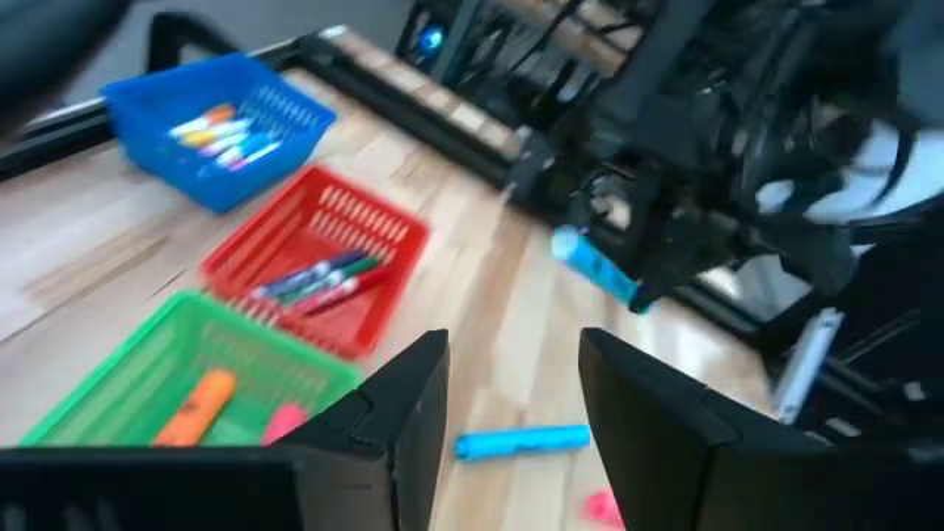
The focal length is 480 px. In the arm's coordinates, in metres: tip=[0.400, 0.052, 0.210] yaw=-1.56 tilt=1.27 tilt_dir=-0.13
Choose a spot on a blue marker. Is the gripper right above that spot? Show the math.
Blue marker: at (483, 444)
Spot straight below the gripper: below the picture
Gap right in the picture: about 0.087 m
Gap up in the picture: about 0.110 m
Picture right, in the arm's axes = (cos(yaw), sin(yaw)) = (cos(-1.56), sin(-1.56)) = (0.011, -1.000)
Picture up, in the arm's axes = (-sin(yaw), cos(yaw)) = (1.000, 0.011)
Move = gap right * picture right + gap up * picture up = 0.087 * (0.011, -1.000) + 0.110 * (1.000, 0.011) = (0.111, -0.086) m
New position = tip + move = (0.400, 0.052) + (0.111, -0.086) = (0.511, -0.034) m
Distance to move = sqrt(0.111^2 + (-0.086)^2) = 0.140 m
Lined up (within 0.02 m)? 0.140 >= 0.02, so no
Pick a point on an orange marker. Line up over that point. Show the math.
Orange marker: at (192, 421)
Spot straight below the gripper: below the picture
Gap right in the picture: about -0.090 m
Gap up in the picture: about 0.074 m
Picture right, in the arm's axes = (cos(yaw), sin(yaw)) = (cos(-1.56), sin(-1.56)) = (0.011, -1.000)
Picture up, in the arm's axes = (-sin(yaw), cos(yaw)) = (1.000, 0.011)
Move = gap right * picture right + gap up * picture up = -0.090 * (0.011, -1.000) + 0.074 * (1.000, 0.011) = (0.073, 0.091) m
New position = tip + move = (0.400, 0.052) + (0.073, 0.091) = (0.473, 0.143) m
Distance to move = sqrt(0.073^2 + 0.091^2) = 0.117 m
Already lined up (within 0.02 m)? 0.117 >= 0.02, so no
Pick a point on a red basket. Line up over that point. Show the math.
Red basket: at (326, 219)
Spot straight below the gripper: below the picture
Gap right in the picture: about -0.067 m
Gap up in the picture: about 0.273 m
Picture right, in the arm's axes = (cos(yaw), sin(yaw)) = (cos(-1.56), sin(-1.56)) = (0.011, -1.000)
Picture up, in the arm's axes = (-sin(yaw), cos(yaw)) = (1.000, 0.011)
Move = gap right * picture right + gap up * picture up = -0.067 * (0.011, -1.000) + 0.273 * (1.000, 0.011) = (0.272, 0.070) m
New position = tip + move = (0.400, 0.052) + (0.272, 0.070) = (0.672, 0.122) m
Distance to move = sqrt(0.272^2 + 0.070^2) = 0.281 m
Already lined up (within 0.02 m)? 0.281 >= 0.02, so no
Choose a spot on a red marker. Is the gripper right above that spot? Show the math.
Red marker: at (362, 282)
Spot straight below the gripper: below the picture
Gap right in the picture: about -0.023 m
Gap up in the picture: about 0.225 m
Picture right, in the arm's axes = (cos(yaw), sin(yaw)) = (cos(-1.56), sin(-1.56)) = (0.011, -1.000)
Picture up, in the arm's axes = (-sin(yaw), cos(yaw)) = (1.000, 0.011)
Move = gap right * picture right + gap up * picture up = -0.023 * (0.011, -1.000) + 0.225 * (1.000, 0.011) = (0.225, 0.025) m
New position = tip + move = (0.400, 0.052) + (0.225, 0.025) = (0.625, 0.077) m
Distance to move = sqrt(0.225^2 + 0.025^2) = 0.226 m
Lined up (within 0.02 m)? 0.226 >= 0.02, so no
